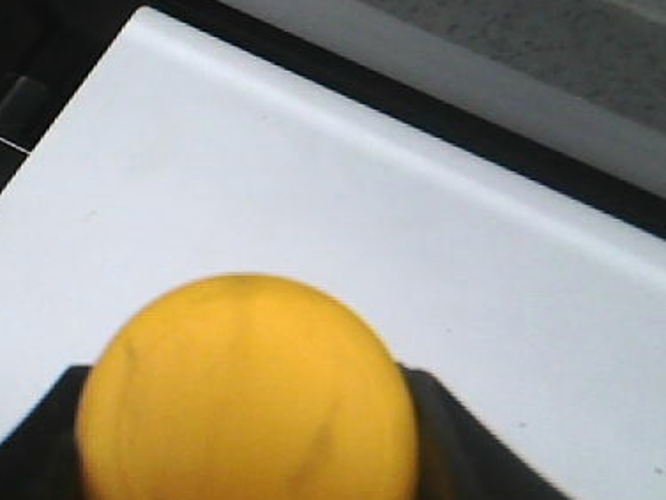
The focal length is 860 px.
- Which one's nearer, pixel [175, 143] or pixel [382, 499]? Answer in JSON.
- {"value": "pixel [382, 499]"}
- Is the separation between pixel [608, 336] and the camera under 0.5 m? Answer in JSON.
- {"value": true}
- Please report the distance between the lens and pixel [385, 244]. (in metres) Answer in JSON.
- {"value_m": 0.309}
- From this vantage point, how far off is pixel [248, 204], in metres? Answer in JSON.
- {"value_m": 0.310}
